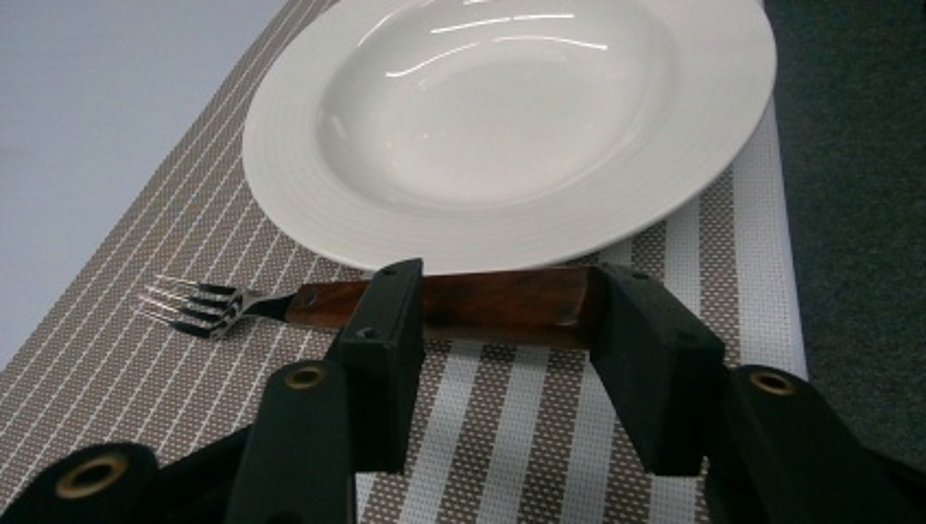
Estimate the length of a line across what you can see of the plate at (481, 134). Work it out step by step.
Real span: about 19.1 cm
Edge pixels: (243, 136), (748, 136)
Span in pixels = 748 - 243 = 505 px
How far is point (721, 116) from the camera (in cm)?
15.6
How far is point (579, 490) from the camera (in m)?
0.135
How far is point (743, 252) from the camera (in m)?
0.165
